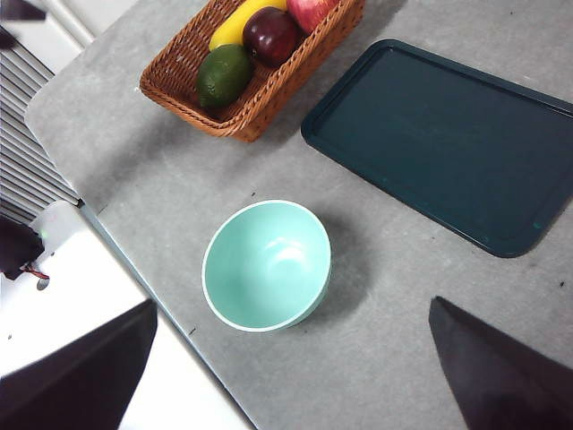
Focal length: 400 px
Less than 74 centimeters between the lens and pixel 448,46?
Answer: yes
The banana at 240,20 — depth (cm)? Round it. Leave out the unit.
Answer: 49
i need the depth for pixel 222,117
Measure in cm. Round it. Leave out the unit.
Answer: 51
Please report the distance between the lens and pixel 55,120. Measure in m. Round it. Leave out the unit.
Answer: 0.64
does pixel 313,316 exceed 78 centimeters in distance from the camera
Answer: no
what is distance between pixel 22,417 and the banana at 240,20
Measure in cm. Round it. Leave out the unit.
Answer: 50
